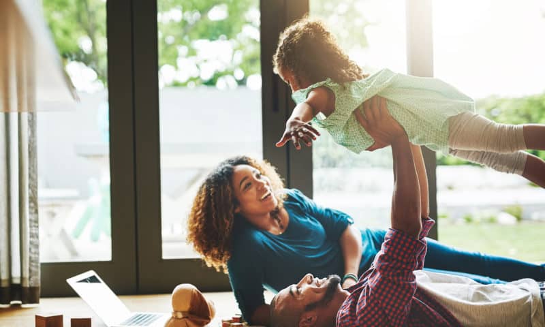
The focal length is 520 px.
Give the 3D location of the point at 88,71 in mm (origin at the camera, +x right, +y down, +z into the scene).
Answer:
(-888, -443, 2537)

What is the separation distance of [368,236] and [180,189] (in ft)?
3.34

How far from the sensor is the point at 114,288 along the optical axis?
8.20 ft

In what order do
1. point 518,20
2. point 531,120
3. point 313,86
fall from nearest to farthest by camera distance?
point 313,86, point 518,20, point 531,120

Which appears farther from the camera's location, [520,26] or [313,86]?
[520,26]

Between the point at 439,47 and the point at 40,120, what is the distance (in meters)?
2.01

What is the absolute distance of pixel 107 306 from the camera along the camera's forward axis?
1.96 m

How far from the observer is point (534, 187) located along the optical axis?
5.24m

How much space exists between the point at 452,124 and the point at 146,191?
5.12 feet

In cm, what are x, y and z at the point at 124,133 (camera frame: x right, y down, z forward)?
(-71, -15, 251)

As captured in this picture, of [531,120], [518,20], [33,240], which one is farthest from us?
[531,120]

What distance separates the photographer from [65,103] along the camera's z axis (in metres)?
1.41

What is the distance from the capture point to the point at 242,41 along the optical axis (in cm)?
258

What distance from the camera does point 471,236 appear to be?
520 centimetres

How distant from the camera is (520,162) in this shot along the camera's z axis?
1523mm

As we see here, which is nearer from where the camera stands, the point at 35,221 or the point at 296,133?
the point at 296,133

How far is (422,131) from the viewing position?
1.46 metres

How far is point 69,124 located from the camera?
8.43 feet

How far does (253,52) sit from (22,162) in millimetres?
1176

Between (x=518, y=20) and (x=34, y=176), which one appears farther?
(x=518, y=20)

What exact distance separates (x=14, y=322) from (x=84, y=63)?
121 centimetres

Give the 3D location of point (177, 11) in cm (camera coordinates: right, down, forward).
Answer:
(-46, -74, 255)

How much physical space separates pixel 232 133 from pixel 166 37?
0.57 m
